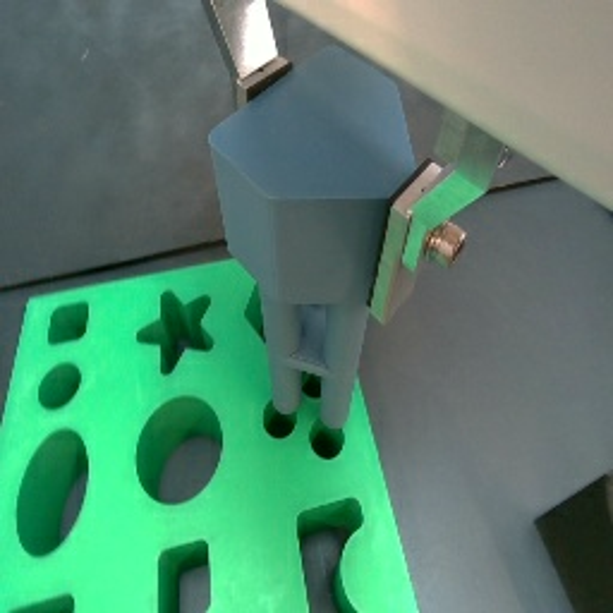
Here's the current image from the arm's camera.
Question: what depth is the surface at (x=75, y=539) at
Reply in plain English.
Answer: The distance from the camera to the surface at (x=75, y=539) comes out to 21 centimeters.

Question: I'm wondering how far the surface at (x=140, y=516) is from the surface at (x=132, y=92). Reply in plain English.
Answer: The Euclidean distance from the surface at (x=132, y=92) to the surface at (x=140, y=516) measures 27 centimeters.

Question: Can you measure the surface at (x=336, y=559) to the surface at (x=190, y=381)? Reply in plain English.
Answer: Going straight from the surface at (x=336, y=559) to the surface at (x=190, y=381) covers 13 centimeters.

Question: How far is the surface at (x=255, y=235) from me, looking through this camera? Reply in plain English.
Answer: The estimated depth of the surface at (x=255, y=235) from the camera is 14 centimeters.

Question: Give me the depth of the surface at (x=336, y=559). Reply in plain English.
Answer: The surface at (x=336, y=559) appears at a camera distance of 25 centimeters.

